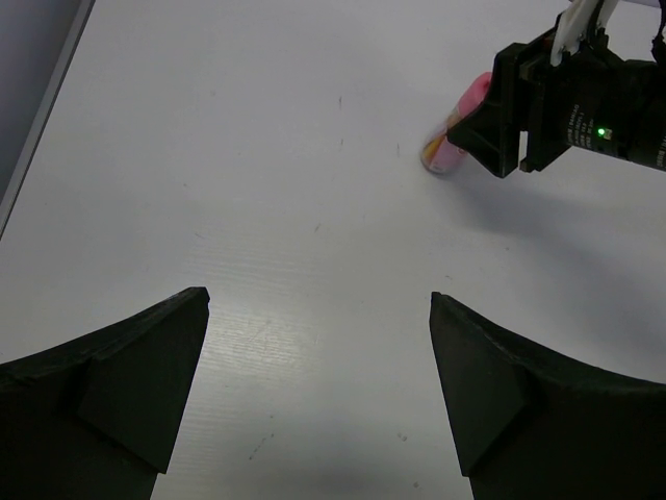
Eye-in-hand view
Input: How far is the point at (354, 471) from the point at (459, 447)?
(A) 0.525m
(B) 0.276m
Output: B
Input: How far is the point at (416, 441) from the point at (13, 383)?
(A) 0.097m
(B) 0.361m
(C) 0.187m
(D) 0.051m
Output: B
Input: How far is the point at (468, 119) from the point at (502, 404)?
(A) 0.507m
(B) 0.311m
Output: B
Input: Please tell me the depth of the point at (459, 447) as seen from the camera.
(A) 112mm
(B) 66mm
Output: A
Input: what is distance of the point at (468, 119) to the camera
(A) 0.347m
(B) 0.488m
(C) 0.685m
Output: A
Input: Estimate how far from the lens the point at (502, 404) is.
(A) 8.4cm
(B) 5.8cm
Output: A
